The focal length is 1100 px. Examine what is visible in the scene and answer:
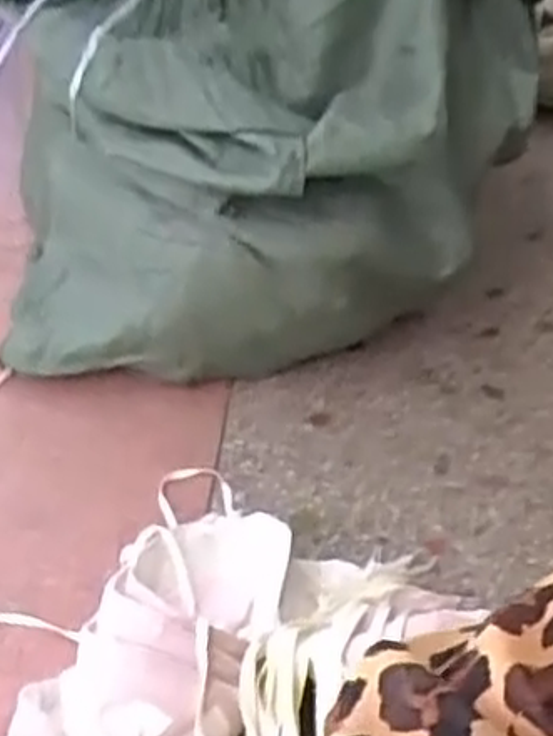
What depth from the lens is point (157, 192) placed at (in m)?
1.157

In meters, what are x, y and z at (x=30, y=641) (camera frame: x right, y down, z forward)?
(-0.232, 0.258, 1.024)

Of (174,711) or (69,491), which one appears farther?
(69,491)

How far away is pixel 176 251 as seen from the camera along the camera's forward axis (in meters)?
1.179

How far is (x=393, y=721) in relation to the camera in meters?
0.305

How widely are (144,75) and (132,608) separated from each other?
1.710ft

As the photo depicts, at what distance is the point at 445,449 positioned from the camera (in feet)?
4.186

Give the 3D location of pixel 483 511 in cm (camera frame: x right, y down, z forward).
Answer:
(22.7, 15.8, 119.7)

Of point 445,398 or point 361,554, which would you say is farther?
point 445,398

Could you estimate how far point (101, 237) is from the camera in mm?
1211

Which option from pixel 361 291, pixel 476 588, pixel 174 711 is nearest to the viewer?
pixel 174 711

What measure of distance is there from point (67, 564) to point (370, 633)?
0.368 m

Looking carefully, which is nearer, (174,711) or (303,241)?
(174,711)

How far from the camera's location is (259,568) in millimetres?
1007

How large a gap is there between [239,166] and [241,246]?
0.089m

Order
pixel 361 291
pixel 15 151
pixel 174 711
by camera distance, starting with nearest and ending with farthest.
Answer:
1. pixel 174 711
2. pixel 361 291
3. pixel 15 151

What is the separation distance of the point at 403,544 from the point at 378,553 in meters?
0.032

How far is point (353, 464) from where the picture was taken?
4.060 ft

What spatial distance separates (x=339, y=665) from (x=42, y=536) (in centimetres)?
38.6

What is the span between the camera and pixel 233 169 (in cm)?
110.3

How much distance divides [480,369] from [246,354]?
1.032 feet

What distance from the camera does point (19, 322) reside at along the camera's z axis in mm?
1262

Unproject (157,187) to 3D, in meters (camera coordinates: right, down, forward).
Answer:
(-0.121, -0.183, 1.153)
